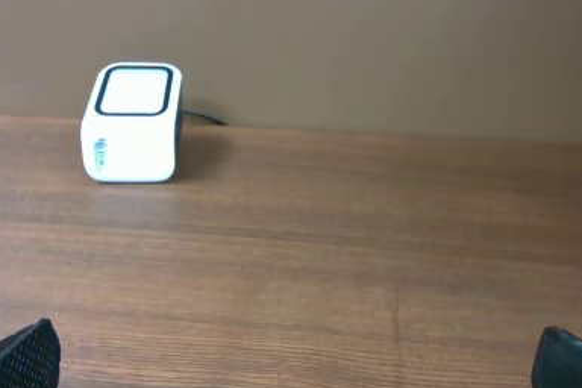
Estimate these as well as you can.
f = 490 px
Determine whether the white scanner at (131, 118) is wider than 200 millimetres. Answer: No
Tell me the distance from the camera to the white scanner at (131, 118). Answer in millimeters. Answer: 479 millimetres.
